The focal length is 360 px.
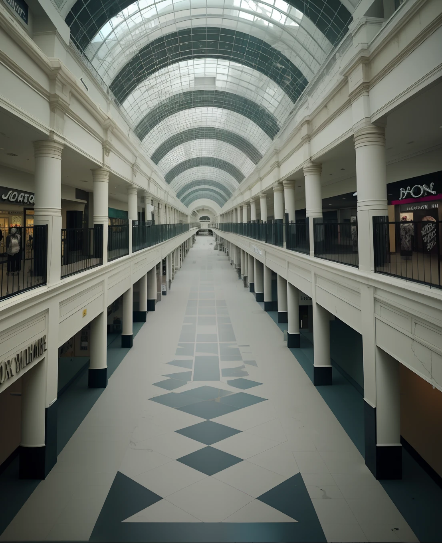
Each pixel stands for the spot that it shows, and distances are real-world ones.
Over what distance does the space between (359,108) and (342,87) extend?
172cm

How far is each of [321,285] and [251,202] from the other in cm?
2449

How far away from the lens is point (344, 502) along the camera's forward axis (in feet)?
25.1

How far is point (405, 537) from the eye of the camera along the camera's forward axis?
22.0 ft

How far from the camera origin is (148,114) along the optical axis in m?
26.6

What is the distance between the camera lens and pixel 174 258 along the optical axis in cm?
4909

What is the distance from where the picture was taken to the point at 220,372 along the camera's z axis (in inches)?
614

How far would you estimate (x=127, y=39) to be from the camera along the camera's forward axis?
1683 cm

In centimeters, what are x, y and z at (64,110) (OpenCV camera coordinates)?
(-407, -417, 928)

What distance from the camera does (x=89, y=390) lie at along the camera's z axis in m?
13.7

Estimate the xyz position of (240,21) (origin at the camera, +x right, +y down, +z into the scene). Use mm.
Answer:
(994, -12687, 18159)

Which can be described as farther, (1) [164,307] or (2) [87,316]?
(1) [164,307]

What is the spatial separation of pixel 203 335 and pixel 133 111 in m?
15.7

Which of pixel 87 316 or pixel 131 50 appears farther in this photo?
pixel 131 50

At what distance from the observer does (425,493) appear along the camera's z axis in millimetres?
7936

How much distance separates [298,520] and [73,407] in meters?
8.42

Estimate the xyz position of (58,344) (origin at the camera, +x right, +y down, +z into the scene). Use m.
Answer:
(-4.17, 1.88, 9.22)

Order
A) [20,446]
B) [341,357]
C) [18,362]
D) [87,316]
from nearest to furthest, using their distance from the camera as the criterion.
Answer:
[18,362], [20,446], [87,316], [341,357]

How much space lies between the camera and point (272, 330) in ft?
72.5

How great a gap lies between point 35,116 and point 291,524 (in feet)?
33.2

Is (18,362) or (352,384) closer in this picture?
(18,362)

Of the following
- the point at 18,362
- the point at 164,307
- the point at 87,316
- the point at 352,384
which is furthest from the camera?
the point at 164,307

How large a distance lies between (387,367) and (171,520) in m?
5.81
